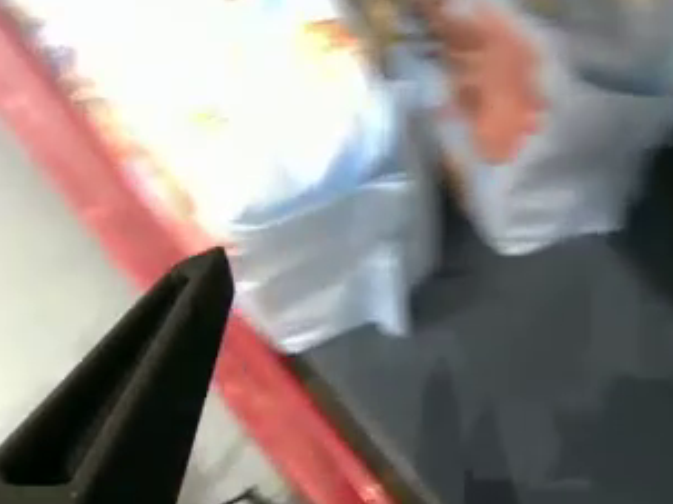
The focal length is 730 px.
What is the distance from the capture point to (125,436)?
87mm

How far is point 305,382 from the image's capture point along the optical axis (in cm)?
28.2

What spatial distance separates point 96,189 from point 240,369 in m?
0.108

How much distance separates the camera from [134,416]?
90 millimetres

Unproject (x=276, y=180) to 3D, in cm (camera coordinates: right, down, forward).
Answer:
(-1.5, -1.9, 20.1)

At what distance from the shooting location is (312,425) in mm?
279

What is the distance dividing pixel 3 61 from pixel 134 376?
32.8 centimetres

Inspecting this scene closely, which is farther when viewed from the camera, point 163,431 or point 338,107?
point 338,107

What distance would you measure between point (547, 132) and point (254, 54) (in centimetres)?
9.4

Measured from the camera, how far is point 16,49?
14.53 inches

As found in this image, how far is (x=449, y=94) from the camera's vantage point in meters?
0.262

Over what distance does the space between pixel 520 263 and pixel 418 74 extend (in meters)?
0.085

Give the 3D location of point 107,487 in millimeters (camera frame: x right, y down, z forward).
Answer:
(-25, 26, 83)

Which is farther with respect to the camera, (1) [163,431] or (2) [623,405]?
(2) [623,405]

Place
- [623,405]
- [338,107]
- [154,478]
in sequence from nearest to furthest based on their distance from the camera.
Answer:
[154,478] → [338,107] → [623,405]

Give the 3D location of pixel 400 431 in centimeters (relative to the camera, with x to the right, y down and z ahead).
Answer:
(2.5, 6.7, 26.5)

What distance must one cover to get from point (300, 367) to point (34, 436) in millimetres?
201

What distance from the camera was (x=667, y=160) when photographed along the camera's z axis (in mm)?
303

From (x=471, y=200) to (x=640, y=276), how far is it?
77 millimetres

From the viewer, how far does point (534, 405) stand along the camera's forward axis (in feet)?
0.866

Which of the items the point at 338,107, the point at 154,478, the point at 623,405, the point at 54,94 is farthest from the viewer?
the point at 54,94

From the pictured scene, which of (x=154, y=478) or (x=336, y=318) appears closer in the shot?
(x=154, y=478)

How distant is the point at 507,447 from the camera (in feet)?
0.846
